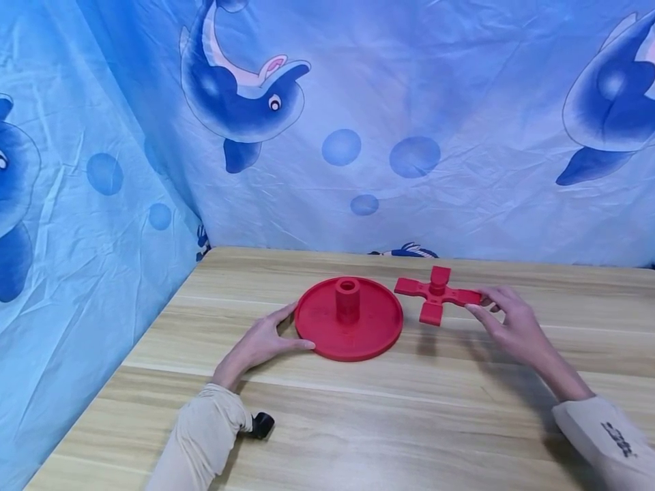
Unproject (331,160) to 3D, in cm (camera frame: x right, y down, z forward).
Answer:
(0.7, -17.8, 59.9)

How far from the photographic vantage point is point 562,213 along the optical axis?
60.0cm

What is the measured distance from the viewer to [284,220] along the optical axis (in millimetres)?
728

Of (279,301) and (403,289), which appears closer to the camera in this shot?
(403,289)

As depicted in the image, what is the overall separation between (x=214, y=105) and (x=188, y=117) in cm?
6.7

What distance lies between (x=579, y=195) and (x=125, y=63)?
2.801 feet

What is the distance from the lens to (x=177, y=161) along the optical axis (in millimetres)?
680

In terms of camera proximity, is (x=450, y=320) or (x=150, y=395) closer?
(x=150, y=395)

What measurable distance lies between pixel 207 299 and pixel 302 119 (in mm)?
431

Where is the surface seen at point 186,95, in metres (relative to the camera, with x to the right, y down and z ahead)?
(-0.250, -0.296, 0.564)

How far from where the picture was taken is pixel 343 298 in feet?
1.759

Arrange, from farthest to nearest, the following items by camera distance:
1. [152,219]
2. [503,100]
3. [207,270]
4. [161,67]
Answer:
[207,270]
[152,219]
[161,67]
[503,100]

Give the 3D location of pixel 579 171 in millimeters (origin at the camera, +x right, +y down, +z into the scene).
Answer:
(435, -142, 545)

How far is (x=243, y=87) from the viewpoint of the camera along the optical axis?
53.3cm

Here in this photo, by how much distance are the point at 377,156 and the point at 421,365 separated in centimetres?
41.3

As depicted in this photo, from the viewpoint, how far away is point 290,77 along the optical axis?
51.5 centimetres

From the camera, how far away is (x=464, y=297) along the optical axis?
0.487 m

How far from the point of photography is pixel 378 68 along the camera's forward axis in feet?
1.579

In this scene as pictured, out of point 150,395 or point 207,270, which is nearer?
point 150,395

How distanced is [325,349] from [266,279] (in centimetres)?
23.3

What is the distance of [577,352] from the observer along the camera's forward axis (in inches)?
19.83

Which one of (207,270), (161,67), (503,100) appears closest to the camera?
(503,100)

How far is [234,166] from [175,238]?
0.711 feet
